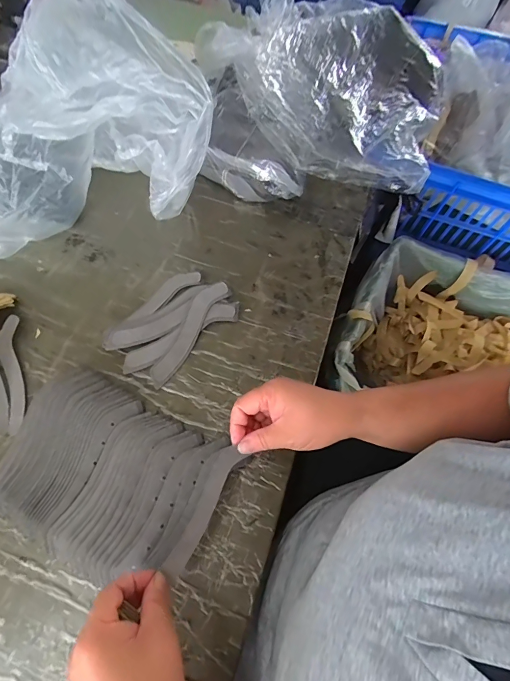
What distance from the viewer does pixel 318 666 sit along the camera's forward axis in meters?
0.222

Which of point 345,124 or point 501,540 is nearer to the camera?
point 501,540

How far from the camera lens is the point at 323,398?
0.345 meters

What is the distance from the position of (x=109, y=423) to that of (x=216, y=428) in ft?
0.385

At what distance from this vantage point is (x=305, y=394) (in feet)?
1.131

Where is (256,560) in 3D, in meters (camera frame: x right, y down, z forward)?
(0.000, 0.216, 0.350)

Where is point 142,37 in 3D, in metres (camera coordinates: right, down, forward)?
(-0.121, -0.319, 0.394)

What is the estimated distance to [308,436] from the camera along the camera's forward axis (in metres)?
0.337

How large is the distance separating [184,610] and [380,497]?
0.700 ft

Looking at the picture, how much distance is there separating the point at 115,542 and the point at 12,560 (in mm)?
103

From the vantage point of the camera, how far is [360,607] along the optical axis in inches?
8.91

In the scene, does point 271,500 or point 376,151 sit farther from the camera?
point 376,151

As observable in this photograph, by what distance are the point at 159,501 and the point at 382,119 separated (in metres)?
0.571

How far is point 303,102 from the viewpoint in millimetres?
502

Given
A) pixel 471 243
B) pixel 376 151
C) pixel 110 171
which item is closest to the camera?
pixel 376 151

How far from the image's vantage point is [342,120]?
0.510 metres

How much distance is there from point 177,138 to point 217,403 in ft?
1.188

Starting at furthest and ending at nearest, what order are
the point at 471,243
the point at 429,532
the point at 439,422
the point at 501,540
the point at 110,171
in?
the point at 471,243 > the point at 110,171 > the point at 439,422 > the point at 429,532 > the point at 501,540

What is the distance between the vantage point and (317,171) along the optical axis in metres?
0.510

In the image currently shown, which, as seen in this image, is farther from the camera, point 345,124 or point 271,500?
point 345,124

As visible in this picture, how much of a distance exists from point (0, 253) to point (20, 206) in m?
0.067

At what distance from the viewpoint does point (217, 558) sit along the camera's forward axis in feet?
1.145

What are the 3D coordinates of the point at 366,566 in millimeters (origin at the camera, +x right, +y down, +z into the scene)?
(73, 151, 244)
